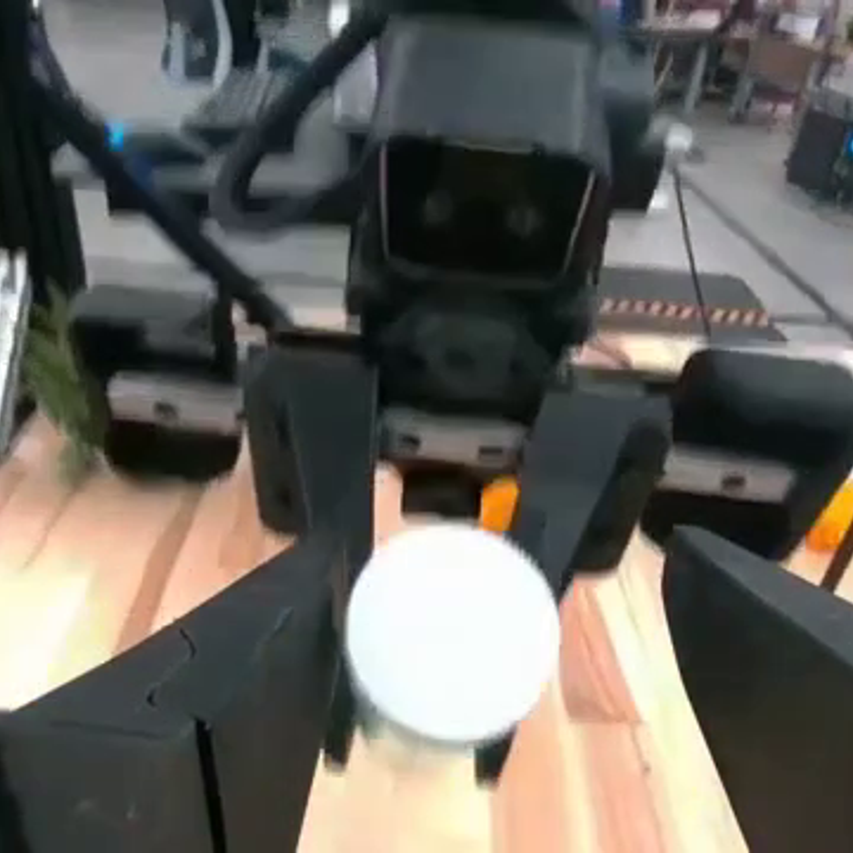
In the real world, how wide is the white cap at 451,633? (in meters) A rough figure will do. 0.03 meters
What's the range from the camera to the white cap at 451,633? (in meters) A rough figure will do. 0.09 meters
